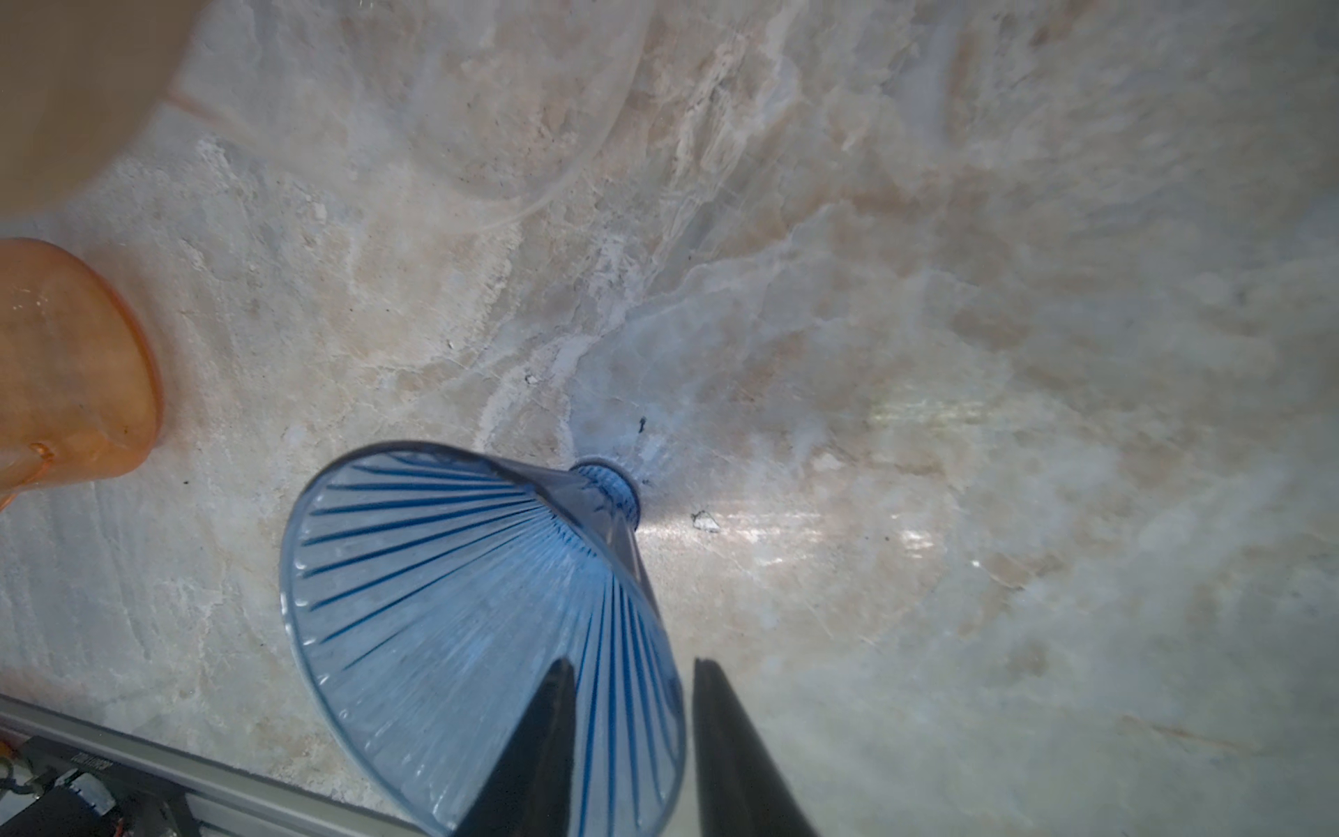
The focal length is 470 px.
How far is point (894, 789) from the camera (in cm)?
16.3
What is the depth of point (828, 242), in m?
0.12
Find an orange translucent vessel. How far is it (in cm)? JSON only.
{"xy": [81, 393], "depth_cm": 21.3}
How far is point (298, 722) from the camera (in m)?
0.27
